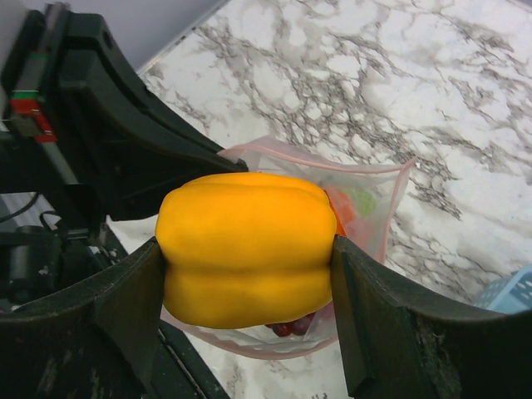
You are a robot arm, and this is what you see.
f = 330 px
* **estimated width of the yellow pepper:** 68 mm.
